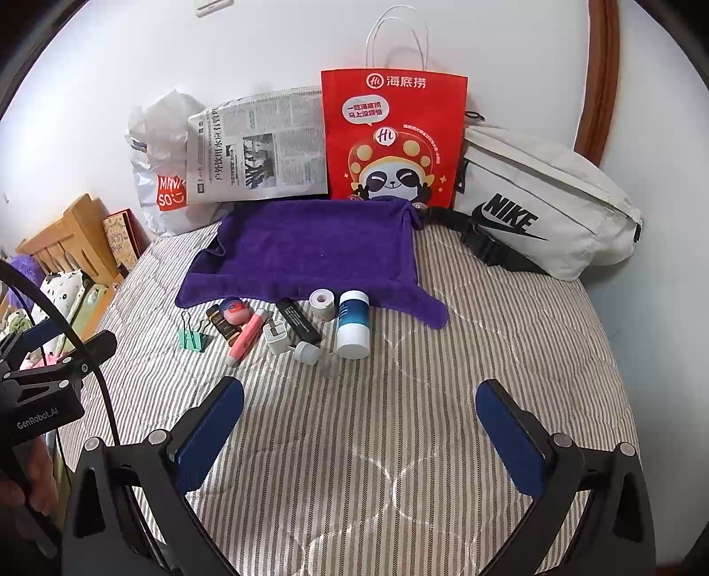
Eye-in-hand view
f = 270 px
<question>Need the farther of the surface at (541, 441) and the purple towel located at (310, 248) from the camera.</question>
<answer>The purple towel located at (310, 248), by depth.</answer>
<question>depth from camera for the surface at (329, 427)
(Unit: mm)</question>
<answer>Roughly 253 mm.</answer>
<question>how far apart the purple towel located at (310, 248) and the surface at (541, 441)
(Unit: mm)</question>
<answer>They're about 414 mm apart.</answer>
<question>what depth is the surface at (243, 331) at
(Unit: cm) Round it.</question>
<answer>The depth is 32 cm.</answer>
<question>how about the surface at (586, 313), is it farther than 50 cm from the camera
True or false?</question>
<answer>False</answer>
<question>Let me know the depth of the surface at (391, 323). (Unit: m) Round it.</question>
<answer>The surface at (391, 323) sits about 0.34 m away.</answer>
